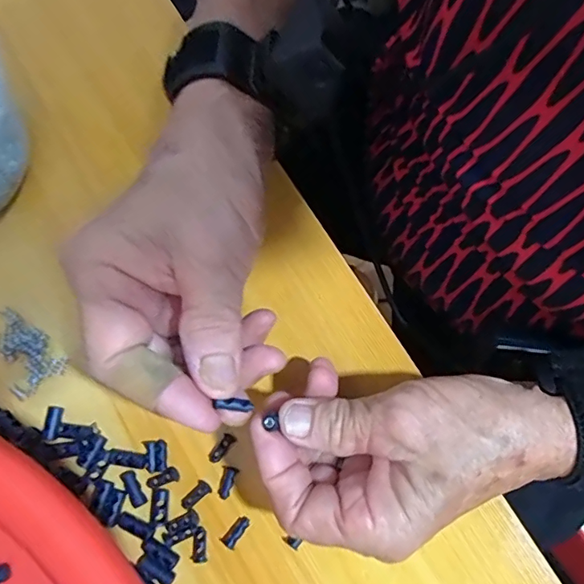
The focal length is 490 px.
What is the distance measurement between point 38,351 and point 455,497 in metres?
0.244

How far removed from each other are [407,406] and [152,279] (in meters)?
0.116

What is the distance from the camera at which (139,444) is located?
0.277 m

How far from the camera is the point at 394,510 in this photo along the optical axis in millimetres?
188

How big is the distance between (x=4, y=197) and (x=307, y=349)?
20.8cm

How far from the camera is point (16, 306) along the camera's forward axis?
1.012ft

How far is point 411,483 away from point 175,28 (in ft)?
1.128

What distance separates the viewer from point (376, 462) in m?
0.205

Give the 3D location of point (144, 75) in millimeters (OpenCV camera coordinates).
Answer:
(-99, -146, 361)

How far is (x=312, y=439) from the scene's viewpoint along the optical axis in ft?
0.702

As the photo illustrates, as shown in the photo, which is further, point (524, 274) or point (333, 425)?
point (524, 274)

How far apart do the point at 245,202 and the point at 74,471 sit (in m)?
0.178

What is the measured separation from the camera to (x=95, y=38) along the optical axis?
37.4cm

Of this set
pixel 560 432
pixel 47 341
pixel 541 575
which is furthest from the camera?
pixel 47 341

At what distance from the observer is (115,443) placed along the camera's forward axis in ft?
0.916

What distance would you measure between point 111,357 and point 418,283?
223 millimetres

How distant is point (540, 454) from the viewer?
190 mm

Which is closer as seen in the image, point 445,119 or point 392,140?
point 445,119

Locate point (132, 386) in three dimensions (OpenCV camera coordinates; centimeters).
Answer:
(-6.1, 3.8, 19.6)

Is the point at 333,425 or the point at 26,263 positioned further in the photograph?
the point at 26,263

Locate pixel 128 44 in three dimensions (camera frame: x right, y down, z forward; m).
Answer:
(-0.113, -0.172, 0.373)

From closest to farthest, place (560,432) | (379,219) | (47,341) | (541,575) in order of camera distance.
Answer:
1. (560,432)
2. (541,575)
3. (47,341)
4. (379,219)

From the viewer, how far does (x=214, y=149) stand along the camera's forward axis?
0.218 m
